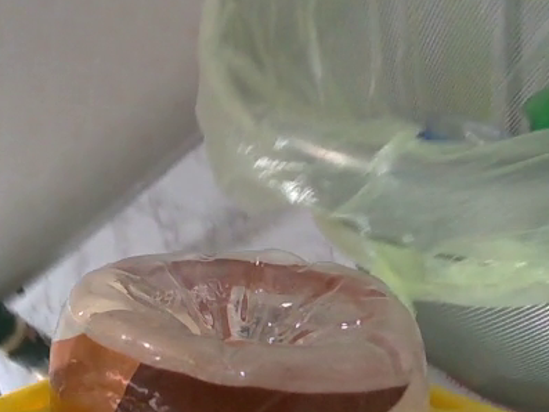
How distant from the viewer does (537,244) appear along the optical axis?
0.550 feet

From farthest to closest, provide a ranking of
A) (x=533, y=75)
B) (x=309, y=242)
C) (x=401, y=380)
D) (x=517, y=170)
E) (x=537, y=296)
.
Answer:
(x=309, y=242) > (x=533, y=75) > (x=537, y=296) > (x=517, y=170) > (x=401, y=380)

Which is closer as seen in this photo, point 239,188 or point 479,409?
point 479,409

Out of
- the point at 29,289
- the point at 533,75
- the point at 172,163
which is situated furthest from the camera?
the point at 172,163

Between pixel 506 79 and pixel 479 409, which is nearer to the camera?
pixel 479 409

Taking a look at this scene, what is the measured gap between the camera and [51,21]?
1.808ft

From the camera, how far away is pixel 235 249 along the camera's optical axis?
542mm

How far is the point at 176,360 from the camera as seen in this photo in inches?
2.57

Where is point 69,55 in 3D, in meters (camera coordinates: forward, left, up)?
(0.582, 0.227, 0.166)

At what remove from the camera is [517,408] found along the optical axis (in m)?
0.360

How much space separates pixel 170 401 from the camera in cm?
6.2

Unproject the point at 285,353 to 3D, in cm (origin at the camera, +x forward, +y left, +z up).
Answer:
(6.9, -0.1, -1.9)

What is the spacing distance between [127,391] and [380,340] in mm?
35

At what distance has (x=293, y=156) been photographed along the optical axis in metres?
0.184

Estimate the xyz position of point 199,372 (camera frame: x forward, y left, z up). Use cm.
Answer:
(6.4, 0.9, -2.0)

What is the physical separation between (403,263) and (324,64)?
0.170 meters

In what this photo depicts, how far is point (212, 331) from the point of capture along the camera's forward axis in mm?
76

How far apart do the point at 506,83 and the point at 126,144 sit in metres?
0.450

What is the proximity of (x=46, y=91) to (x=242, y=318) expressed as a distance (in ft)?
1.900

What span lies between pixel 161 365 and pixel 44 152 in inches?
24.15

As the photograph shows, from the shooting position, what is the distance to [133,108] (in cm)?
66.6

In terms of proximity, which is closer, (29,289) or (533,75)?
(533,75)

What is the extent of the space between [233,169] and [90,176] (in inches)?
19.88
